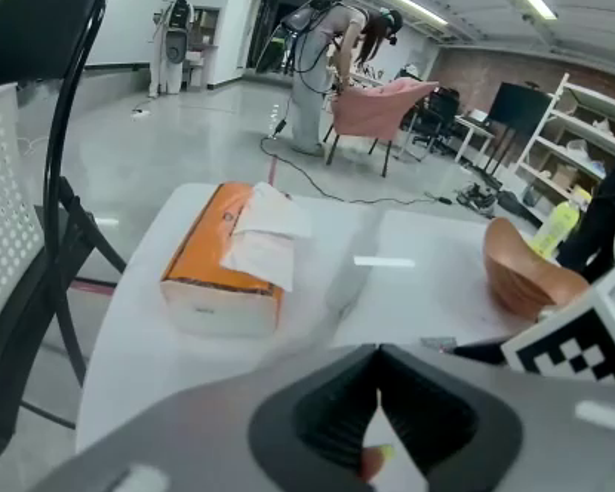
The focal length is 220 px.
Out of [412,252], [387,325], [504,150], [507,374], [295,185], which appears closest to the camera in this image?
[507,374]

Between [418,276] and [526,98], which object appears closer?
[418,276]

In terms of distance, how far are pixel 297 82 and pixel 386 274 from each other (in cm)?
171.6

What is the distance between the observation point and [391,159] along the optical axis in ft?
7.115

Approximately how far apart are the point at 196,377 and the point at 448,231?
489mm

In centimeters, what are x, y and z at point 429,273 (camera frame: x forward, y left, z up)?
(31.6, -18.9, -4.6)

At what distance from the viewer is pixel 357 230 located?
36.8 centimetres

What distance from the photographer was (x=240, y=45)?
12.290 feet

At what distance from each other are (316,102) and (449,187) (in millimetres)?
1580

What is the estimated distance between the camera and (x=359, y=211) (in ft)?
1.352

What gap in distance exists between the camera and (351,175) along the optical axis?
1.605m

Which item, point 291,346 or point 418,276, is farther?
point 418,276

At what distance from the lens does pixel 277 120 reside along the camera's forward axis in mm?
2365

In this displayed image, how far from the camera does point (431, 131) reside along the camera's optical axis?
211.5 cm

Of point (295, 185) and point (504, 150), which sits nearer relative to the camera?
point (295, 185)

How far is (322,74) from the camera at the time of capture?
1405mm

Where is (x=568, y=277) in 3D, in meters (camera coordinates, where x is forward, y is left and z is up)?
(0.237, -0.480, -0.072)

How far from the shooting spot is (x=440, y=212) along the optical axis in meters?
1.457

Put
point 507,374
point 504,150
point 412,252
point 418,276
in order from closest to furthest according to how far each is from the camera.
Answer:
1. point 507,374
2. point 418,276
3. point 412,252
4. point 504,150

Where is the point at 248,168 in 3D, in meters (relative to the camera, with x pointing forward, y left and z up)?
(1.398, 0.386, 0.480)

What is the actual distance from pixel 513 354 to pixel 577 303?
47 millimetres

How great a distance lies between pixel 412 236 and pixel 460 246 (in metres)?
0.117

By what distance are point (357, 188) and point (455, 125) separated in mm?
3644
